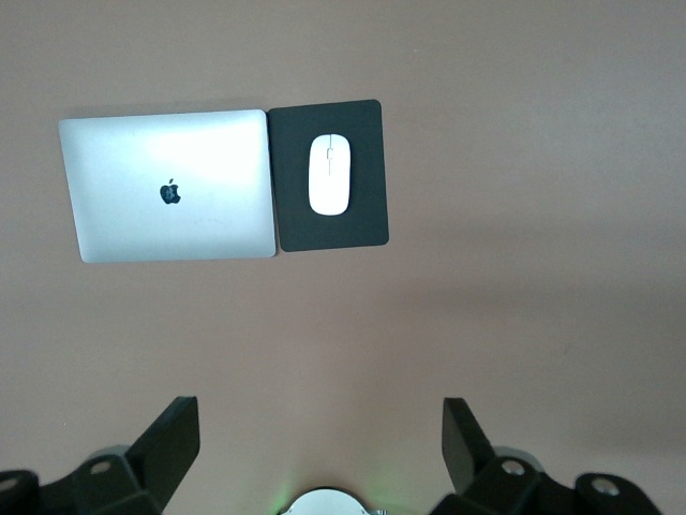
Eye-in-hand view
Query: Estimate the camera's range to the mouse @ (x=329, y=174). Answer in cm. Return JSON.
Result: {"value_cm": 59}
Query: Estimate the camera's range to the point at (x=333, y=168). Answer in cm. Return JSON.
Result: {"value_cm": 59}
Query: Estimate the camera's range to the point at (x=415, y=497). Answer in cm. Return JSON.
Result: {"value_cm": 72}
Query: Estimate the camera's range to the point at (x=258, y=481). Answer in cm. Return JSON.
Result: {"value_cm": 72}
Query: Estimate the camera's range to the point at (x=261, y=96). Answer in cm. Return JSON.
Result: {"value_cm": 59}
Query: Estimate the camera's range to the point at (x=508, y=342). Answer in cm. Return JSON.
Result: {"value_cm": 65}
